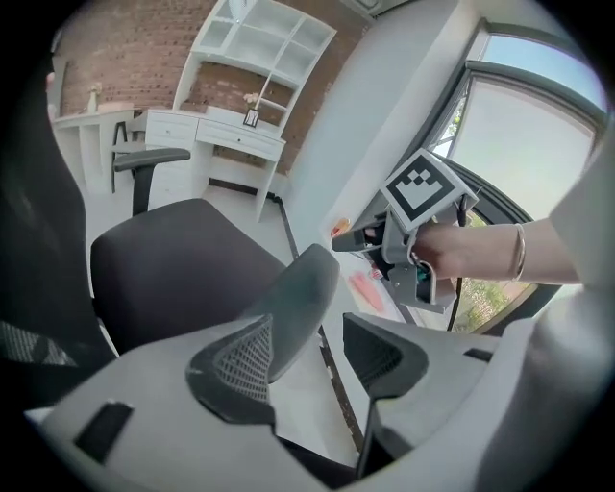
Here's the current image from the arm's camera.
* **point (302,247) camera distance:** 111.2 cm
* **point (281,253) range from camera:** 120.8 cm
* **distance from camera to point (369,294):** 67.1 cm
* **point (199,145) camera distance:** 79.3 cm
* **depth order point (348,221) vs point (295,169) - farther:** point (295,169)
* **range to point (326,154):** 100.4 cm
